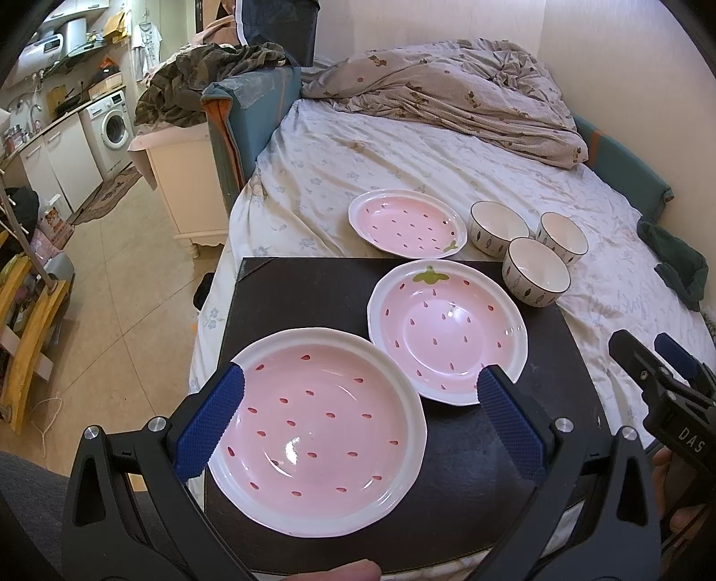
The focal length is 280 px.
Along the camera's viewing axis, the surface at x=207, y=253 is 40.6 inches out.
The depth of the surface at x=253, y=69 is 19.8 inches.
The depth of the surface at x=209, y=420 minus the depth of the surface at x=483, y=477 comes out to -5.5 inches.
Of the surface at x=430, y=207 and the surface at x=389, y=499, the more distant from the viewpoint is the surface at x=430, y=207.
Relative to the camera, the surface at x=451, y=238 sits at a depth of 17.6 inches.
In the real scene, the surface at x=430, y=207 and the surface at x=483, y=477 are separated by 17.6 inches, point to point.
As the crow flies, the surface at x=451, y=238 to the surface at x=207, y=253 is 39.0 inches.
